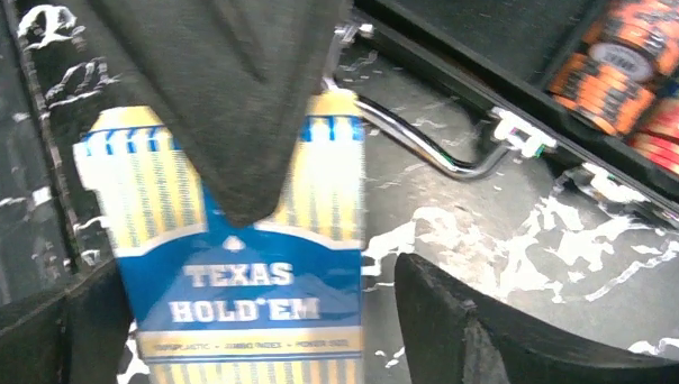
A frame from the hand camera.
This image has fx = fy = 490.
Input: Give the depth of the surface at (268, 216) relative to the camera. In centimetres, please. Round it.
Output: It's roughly 11 cm from the lens.
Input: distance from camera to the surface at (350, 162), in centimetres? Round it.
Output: Estimated at 11 cm.
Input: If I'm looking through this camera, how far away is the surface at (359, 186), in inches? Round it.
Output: 4 in.
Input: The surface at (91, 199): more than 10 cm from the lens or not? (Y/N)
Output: Y.
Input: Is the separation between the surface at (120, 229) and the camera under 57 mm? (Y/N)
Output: N.
